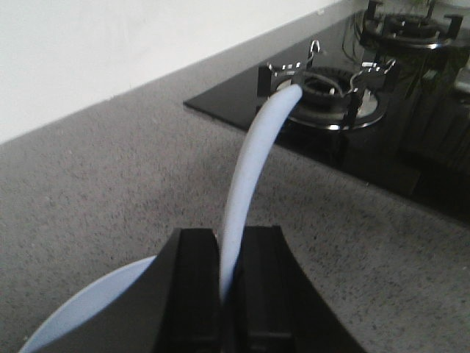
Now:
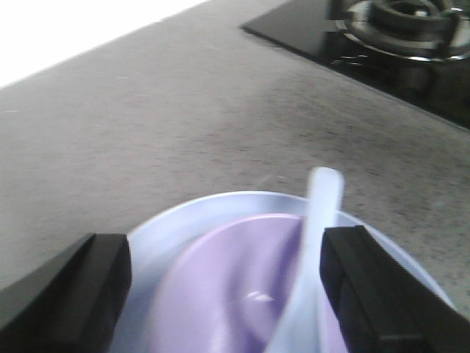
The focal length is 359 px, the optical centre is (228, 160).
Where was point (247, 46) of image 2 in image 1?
[188, 120]
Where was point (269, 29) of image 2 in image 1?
[207, 105]
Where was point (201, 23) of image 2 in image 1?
[147, 101]
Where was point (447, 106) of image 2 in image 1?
[355, 166]
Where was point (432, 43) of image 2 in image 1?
[342, 115]
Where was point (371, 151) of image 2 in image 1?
[292, 208]
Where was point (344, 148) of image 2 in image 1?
[269, 206]
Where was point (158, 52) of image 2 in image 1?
[106, 128]
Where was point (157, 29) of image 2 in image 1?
[106, 107]
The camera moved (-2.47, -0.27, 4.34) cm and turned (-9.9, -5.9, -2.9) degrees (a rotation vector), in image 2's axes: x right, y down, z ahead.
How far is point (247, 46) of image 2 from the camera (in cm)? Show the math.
In image 1: (188, 120)
Lens distortion: small
Without the rotation = (188, 120) rotated by (9.9, 5.9, 2.9) degrees = (228, 55)
Parallax in x = 228 - 247 = -19 px
Pixels from centre = 228 - 228 = 0 px
Depth = (focal length * move right - pixels from centre * move ahead) / parallax = (359 * (-2.47) - 0 * 4.34) / (-19) = (-886.73 - 0) / (-19) = -886.73 / (-19) = 46.7 cm
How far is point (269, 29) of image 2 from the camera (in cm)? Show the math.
In image 1: (207, 105)
Lens distortion: small
Without the rotation = (207, 105) rotated by (9.9, 5.9, 2.9) degrees = (249, 39)
Parallax in x = 249 - 269 = -20 px
Pixels from centre = 249 - 228 = 21 px
Depth = (focal length * move right - pixels from centre * move ahead) / parallax = (359 * (-2.47) - 21 * 4.34) / (-20) = (-886.73 - 91.14) / (-20) = -977.87 / (-20) = 48.9 cm
